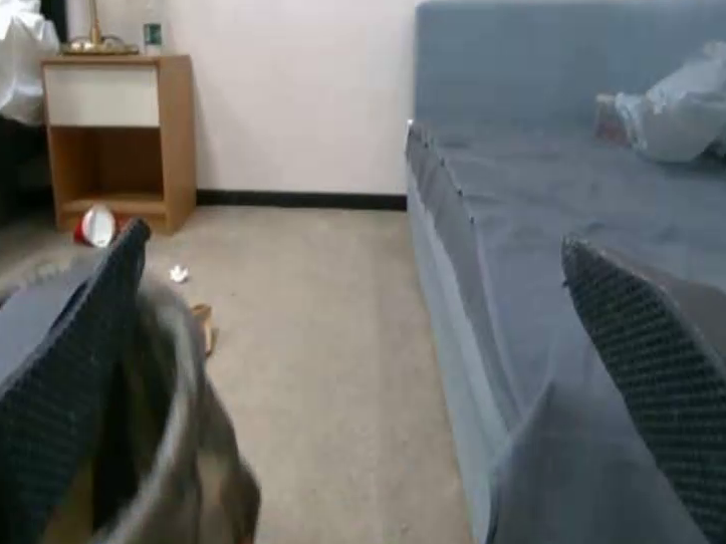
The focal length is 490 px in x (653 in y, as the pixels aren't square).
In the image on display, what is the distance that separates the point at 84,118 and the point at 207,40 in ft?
1.438

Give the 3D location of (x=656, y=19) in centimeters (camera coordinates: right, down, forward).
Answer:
(73.0, -47.5, 126.6)

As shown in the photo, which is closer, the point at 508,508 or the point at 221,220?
the point at 508,508

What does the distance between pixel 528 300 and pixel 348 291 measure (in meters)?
0.771

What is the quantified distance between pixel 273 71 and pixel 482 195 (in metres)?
1.081

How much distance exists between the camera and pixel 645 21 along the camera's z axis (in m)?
1.306

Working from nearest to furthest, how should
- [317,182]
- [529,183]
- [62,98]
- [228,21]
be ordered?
[529,183] → [62,98] → [228,21] → [317,182]

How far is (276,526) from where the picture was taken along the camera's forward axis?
630 mm

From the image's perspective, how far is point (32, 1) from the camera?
4.607 ft

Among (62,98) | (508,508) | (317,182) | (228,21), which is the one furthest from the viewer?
(317,182)

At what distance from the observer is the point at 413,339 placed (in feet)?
3.425

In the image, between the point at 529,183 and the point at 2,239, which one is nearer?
the point at 529,183

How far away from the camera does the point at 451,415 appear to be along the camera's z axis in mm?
780

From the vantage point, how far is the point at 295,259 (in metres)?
1.358

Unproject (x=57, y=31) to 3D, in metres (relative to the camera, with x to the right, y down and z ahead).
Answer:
(-1.019, -0.603, 1.519)

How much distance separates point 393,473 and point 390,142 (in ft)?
3.638

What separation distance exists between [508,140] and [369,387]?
0.539 m

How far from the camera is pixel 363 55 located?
159.2 cm

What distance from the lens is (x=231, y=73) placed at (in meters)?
1.598

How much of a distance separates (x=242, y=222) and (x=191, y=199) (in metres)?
0.201

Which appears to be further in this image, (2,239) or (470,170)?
(2,239)

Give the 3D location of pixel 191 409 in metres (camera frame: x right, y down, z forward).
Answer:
(-0.125, 0.075, 0.346)

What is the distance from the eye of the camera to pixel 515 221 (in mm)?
635
